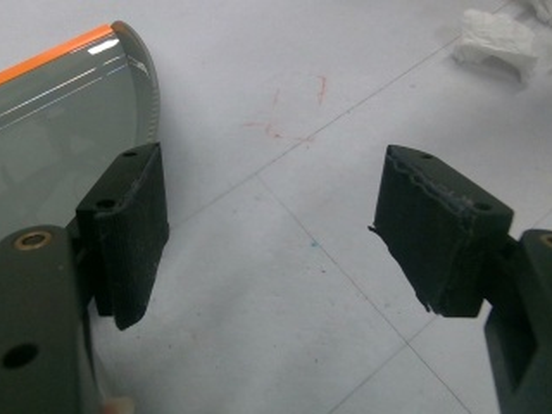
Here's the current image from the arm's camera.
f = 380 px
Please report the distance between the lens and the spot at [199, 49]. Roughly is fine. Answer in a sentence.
In camera coordinates, the spot at [199, 49] has a depth of 210 mm.
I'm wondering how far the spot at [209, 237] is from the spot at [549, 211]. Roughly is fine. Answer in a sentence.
The spot at [549, 211] and the spot at [209, 237] sit about 144 mm from each other.
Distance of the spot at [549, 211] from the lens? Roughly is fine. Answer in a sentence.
The distance from the camera to the spot at [549, 211] is 164 mm.
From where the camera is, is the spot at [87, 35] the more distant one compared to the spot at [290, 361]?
Yes.
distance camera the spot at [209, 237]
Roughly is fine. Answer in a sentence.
The estimated depth of the spot at [209, 237] from the camera is 159 mm.
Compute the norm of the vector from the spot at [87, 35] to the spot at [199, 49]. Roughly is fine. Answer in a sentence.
The segment joining the spot at [87, 35] and the spot at [199, 49] has a length of 67 mm.
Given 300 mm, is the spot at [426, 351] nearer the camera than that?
Yes.
